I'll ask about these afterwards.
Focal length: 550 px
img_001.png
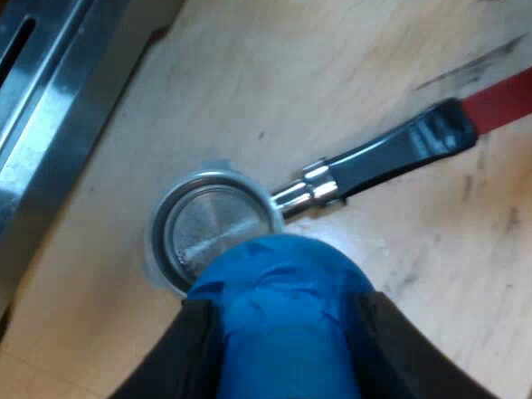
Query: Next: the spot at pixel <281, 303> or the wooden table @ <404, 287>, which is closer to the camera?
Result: the spot at pixel <281, 303>
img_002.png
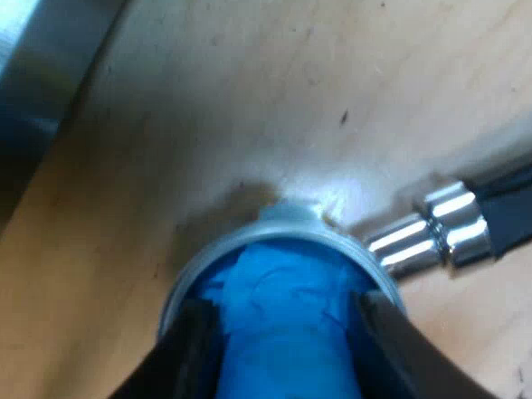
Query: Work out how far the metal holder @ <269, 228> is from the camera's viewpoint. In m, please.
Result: 0.130 m
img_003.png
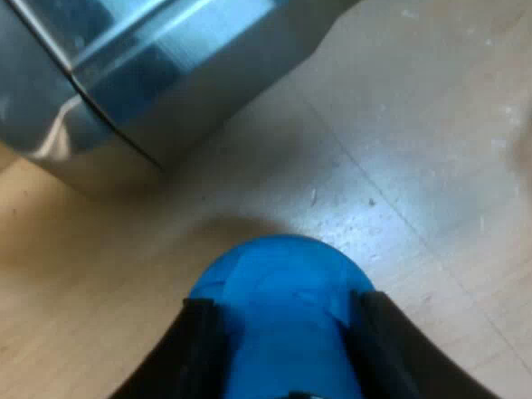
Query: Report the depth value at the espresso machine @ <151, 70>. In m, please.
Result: 0.124 m
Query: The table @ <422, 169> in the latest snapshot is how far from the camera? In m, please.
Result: 0.182 m
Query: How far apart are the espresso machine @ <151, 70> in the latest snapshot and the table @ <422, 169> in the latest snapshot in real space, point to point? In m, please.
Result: 0.098 m
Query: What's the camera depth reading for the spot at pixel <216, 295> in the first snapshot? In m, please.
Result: 0.121 m
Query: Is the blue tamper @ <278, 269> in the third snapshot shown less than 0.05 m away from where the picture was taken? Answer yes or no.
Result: no
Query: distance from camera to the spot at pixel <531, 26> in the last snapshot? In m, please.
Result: 0.184 m
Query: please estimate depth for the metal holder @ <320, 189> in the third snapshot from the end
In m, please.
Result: 0.251 m
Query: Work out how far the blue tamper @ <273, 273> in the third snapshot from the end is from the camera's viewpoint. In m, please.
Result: 0.121 m
